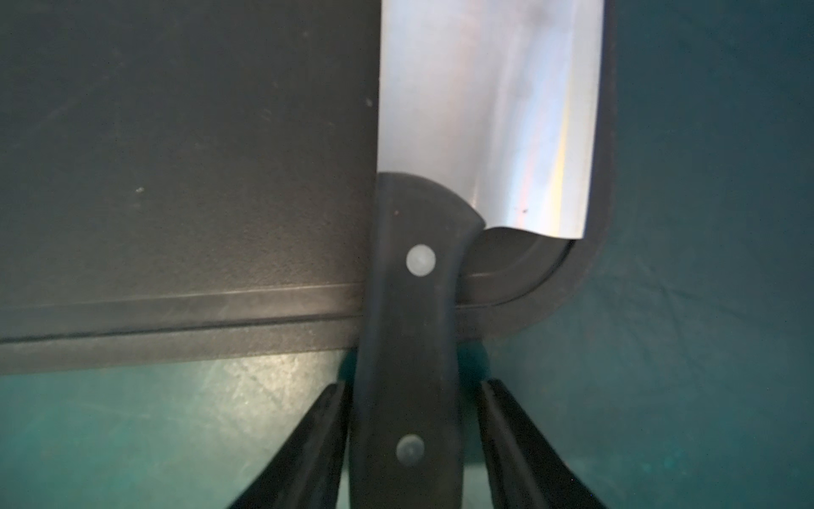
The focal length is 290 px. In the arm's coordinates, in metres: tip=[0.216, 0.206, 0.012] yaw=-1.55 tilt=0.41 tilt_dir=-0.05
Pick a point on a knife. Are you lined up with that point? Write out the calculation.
Knife: pixel (490, 69)
Where the gripper would land: (407, 408)
Gap right in the image ≈ 0.023 m
Gap up in the image ≈ 0.100 m
Image right, in the arm's axes = (cos(yaw), sin(yaw)) = (cos(-1.55), sin(-1.55)) = (0.021, -1.000)
Image up, in the arm's axes = (-sin(yaw), cos(yaw)) = (1.000, 0.021)
Move = gap right × image right + gap up × image up = 0.023 × (0.021, -1.000) + 0.100 × (1.000, 0.021) = (0.100, -0.021) m
New position = tip + move = (0.216, 0.206) + (0.100, -0.021) = (0.316, 0.185) m
Length of the move = √(0.100² + (-0.021)²) = 0.102 m
Lined up (within 0.02 m)? 0.102 ≥ 0.02, so no
